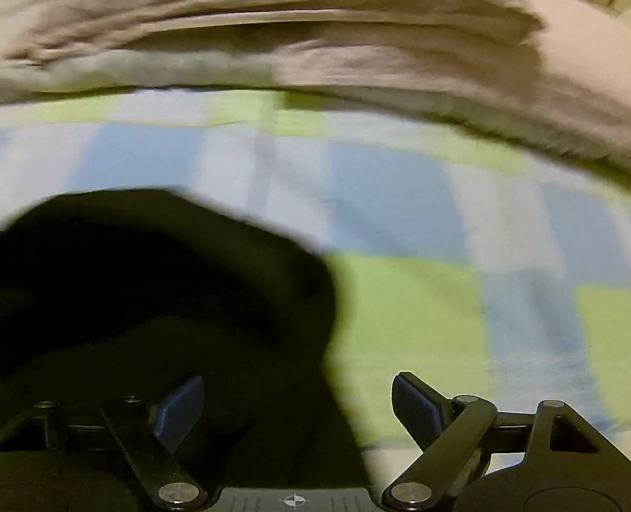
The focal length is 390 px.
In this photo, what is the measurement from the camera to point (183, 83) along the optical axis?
45.4cm

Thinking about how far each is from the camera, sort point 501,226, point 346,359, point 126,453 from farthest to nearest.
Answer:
1. point 501,226
2. point 346,359
3. point 126,453

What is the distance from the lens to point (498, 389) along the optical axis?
0.864ft

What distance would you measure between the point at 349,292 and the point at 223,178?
0.548ft

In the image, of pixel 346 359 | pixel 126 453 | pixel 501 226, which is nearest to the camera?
pixel 126 453

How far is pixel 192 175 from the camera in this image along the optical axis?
1.183ft

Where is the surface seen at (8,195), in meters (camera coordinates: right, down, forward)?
(-0.317, -0.072, 0.314)

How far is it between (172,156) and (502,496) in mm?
394

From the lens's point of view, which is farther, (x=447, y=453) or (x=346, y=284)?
(x=346, y=284)

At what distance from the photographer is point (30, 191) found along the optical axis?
1.053ft

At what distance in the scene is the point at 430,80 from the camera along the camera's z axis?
0.441 m

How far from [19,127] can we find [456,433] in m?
0.553

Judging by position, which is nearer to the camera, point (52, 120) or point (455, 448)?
point (455, 448)

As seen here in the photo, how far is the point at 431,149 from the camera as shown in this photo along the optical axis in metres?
0.436

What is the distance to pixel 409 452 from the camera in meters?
0.221

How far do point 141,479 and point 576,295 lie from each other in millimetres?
414

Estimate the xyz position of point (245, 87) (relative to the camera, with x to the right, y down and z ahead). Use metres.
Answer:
(-0.085, -0.218, 0.466)

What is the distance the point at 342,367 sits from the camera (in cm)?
25.6

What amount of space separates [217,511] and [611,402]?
1.265ft

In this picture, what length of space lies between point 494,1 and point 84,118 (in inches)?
19.70

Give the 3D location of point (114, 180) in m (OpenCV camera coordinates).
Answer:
(-0.194, -0.077, 0.342)

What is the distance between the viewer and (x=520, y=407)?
257mm

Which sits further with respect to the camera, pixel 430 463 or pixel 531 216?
pixel 531 216
